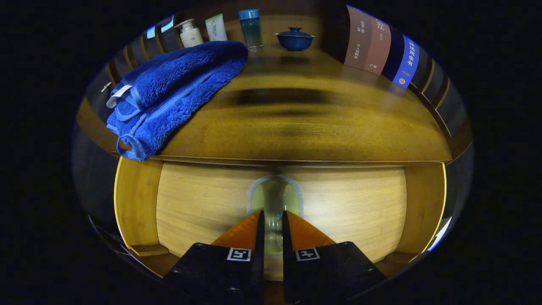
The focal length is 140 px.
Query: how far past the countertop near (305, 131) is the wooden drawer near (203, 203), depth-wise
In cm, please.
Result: Approx. 8.6 cm.
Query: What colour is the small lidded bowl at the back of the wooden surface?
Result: The small lidded bowl is dark blue.
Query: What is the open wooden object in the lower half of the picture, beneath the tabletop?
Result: It is an open drawer.
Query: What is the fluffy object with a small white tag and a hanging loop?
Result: It is a towel.
